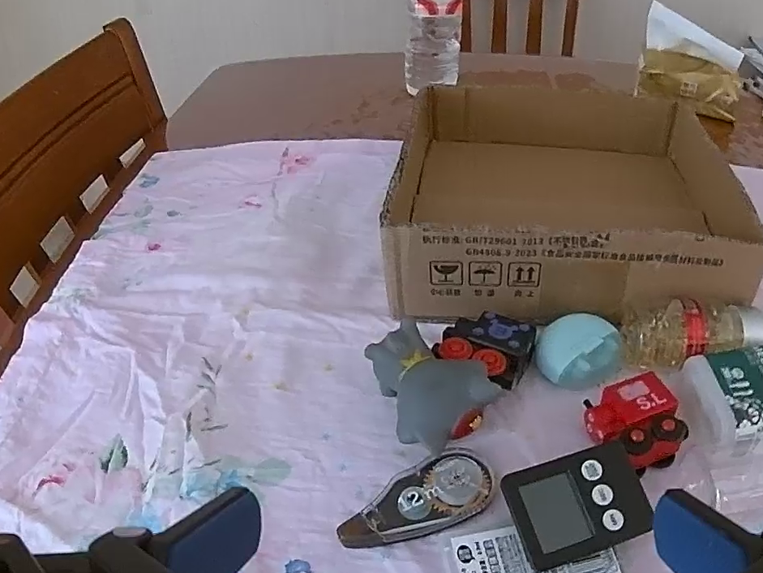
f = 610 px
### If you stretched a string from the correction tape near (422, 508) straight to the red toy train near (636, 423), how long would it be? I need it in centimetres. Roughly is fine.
approx 12 cm

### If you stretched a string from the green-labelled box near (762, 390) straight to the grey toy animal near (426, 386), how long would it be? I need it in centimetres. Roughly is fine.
approx 19 cm

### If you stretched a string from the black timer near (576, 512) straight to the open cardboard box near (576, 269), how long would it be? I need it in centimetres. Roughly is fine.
approx 15 cm

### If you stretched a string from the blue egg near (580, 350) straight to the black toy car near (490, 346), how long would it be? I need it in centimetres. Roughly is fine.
approx 5 cm

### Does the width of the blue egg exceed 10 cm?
No

